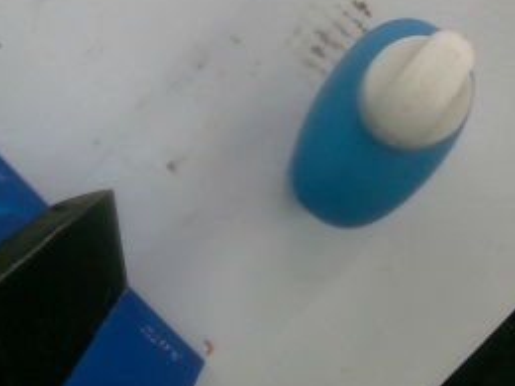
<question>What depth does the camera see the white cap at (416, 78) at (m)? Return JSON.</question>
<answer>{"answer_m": 0.122}</answer>
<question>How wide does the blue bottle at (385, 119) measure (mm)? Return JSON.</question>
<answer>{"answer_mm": 48}</answer>
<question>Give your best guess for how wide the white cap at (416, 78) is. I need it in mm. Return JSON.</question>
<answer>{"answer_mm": 32}</answer>
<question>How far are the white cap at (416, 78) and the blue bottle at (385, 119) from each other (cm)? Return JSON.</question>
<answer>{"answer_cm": 1.5}</answer>
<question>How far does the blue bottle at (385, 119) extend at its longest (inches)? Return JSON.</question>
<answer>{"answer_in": 3.1}</answer>
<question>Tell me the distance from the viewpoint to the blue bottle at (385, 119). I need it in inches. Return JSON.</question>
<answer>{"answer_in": 5.1}</answer>
